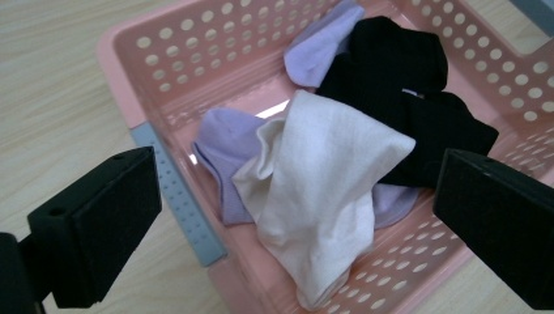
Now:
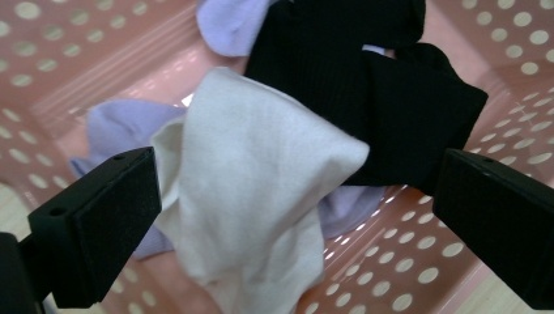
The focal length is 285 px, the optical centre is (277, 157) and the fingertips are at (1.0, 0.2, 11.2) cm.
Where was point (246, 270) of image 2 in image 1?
[321, 226]
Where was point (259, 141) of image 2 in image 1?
[338, 134]
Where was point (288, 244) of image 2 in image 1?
[351, 212]
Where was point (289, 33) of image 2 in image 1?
[351, 73]
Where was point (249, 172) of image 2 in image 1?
[329, 155]
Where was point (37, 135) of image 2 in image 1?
[164, 126]
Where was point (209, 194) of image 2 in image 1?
[300, 168]
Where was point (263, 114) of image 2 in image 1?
[342, 117]
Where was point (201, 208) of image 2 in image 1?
[292, 179]
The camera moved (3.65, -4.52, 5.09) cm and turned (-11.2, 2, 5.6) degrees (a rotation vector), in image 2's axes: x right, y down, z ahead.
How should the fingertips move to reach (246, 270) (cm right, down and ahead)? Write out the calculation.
Same point in image 1: (321, 226)
Lens distortion: small
Corrected for the turn = (321, 226) rotated by (11.2, -2, -5.6) degrees = (313, 165)
Shift in y = 165 - 270 = -105 px
Pixels from centre = 165 - 157 = 8 px
Depth = (focal length * move down - pixels from centre * move ahead) / shift = (285 * (-4.52) - 8 * 5.09) / (-105) = (-1288.2 - 40.72) / (-105) = -1328.92 / (-105) = 12.7 cm
Right of the camera = (x - centre x) * depth / focal length = (246 - 277) * 12.7 / 285 = -1.4 cm
Down from the camera = (y - centre y) * depth / focal length = (270 - 157) * 12.7 / 285 = 5.0 cm
From the fingertips = (right, down, depth) - fingertips = (-1.4, 5.0, 12.7) - (1.0, 0.2, 11.2) = (-2.4, 4.8, 1.5) cm
Would closing now pinch that exact spot? no
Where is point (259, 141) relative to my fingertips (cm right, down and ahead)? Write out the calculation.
Same point in image 1: (338, 134)
Lens distortion: small
Corrected for the turn = (338, 134) rotated by (11.2, -2, -5.6) degrees = (324, 71)
Shift in y = 71 - 141 = -70 px
Pixels from centre = 71 - 157 = -86 px
Depth = (focal length * move down - pixels from centre * move ahead) / shift = (285 * (-4.52) - (-86) * 5.09) / (-70) = (-1288.2 - (-437.74)) / (-70) = -850.46 / (-70) = 12.1 cm
Right of the camera = (x - centre x) * depth / focal length = (259 - 277) * 12.1 / 285 = -0.8 cm
Down from the camera = (y - centre y) * depth / focal length = (141 - 157) * 12.1 / 285 = -0.7 cm
From the fingertips = (right, down, depth) - fingertips = (-0.8, -0.7, 12.1) - (1.0, 0.2, 11.2) = (-1.8, -0.9, 0.9) cm
Would closing now pinch that exact spot? maybe
